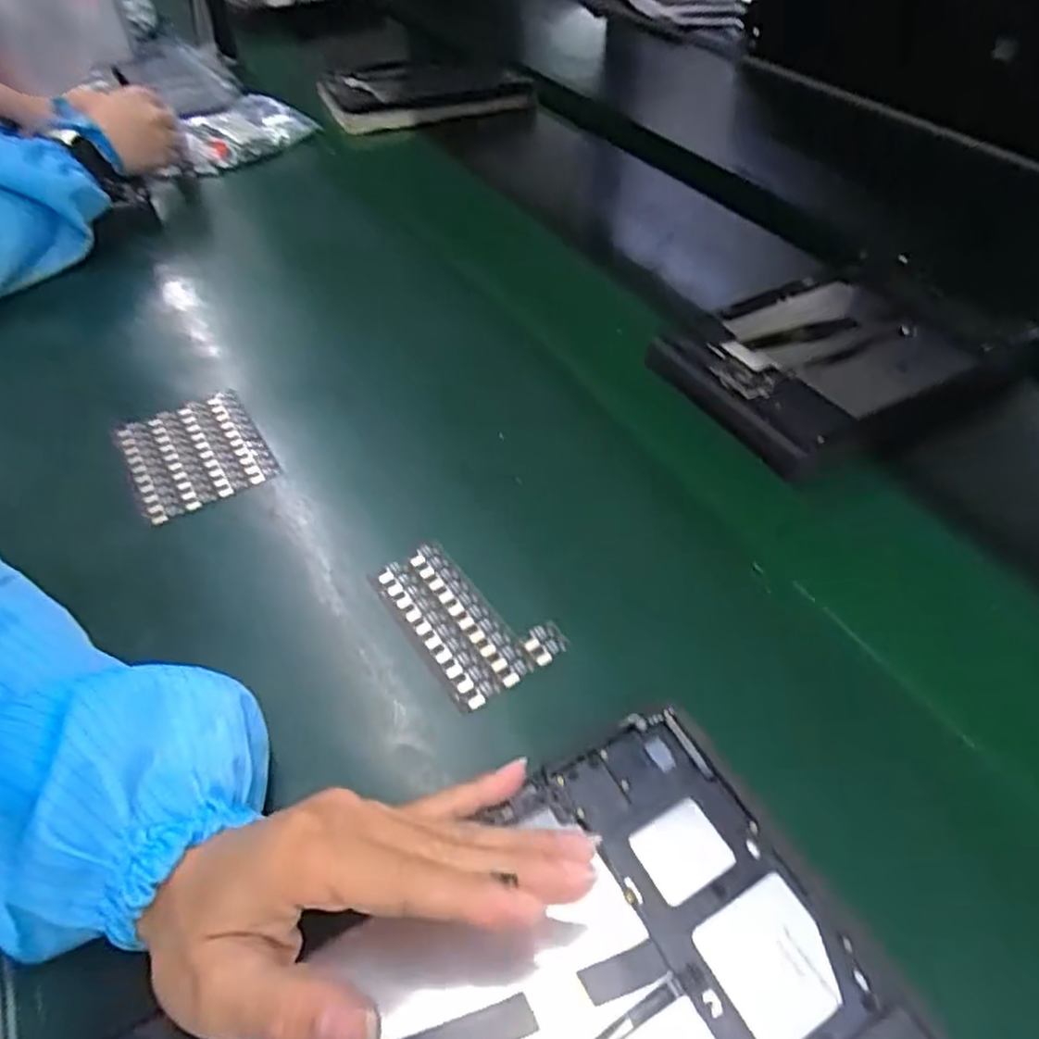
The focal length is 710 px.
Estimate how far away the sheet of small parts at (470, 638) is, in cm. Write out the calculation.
Opposite edges: (421, 545), (519, 683)
True size: about 8.9 cm
Size in the image = sqrt((519 - 421)^2 + (683 - 545)^2) = 169 px
Distance from the camera = focal length * true size / size in the image = 710 * 8.9 / 169 = 37.4 cm
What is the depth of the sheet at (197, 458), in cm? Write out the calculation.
Opposite edges: (131, 482), (259, 431)
True size: about 9.0 cm
Size in the image = sqrt((259 - 131)^2 + (482 - 431)^2) = 138 px
Distance from the camera = focal length * true size / size in the image = 710 * 9.0 / 138 = 46.3 cm
